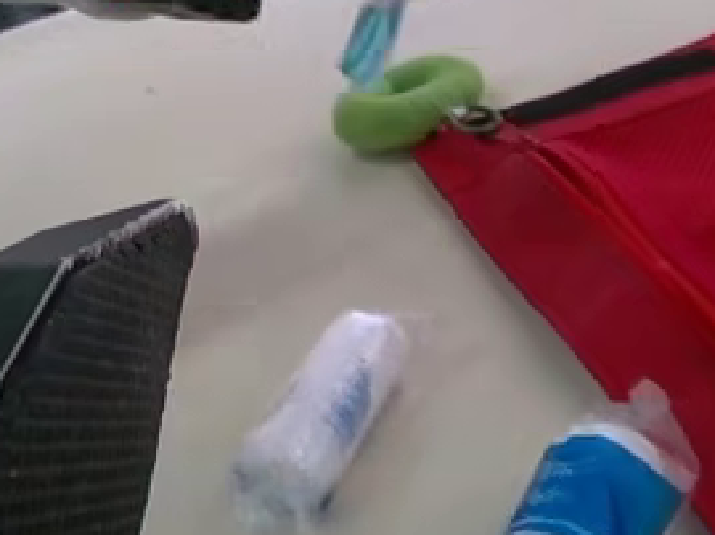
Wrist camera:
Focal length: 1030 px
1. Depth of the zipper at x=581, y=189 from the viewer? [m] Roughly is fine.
Approx. 0.38 meters
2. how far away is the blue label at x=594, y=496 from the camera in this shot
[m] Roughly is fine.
Approx. 0.25 meters
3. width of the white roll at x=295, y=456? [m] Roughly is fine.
Approx. 0.03 meters
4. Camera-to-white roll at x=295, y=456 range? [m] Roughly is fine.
Approx. 0.30 meters
